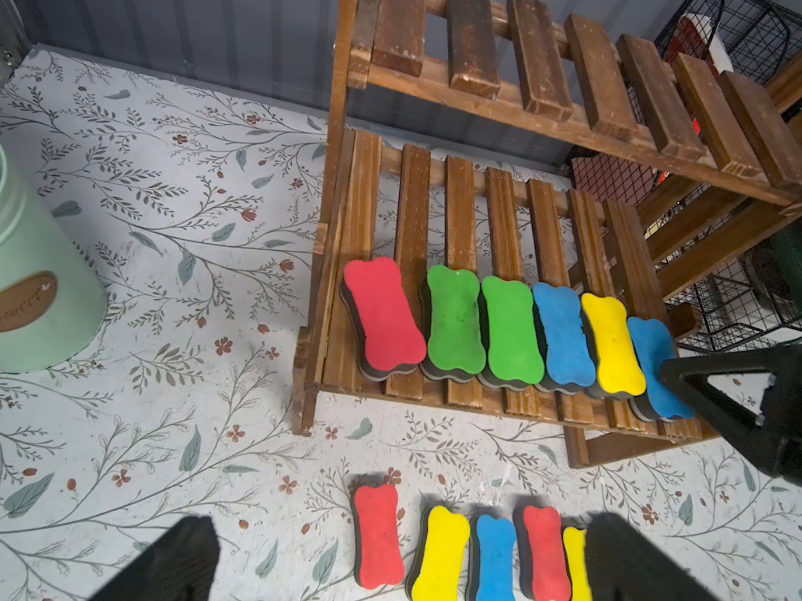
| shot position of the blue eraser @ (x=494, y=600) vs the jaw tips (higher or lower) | lower |
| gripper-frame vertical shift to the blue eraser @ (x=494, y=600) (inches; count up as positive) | -10.1 |
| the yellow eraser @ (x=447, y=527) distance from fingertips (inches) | 10.9 |
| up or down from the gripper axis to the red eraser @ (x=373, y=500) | down |
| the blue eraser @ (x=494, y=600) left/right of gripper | right |
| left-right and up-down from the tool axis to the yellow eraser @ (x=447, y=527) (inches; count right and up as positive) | 1.8, -8.6 |
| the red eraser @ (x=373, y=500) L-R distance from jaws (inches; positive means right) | -0.7 |
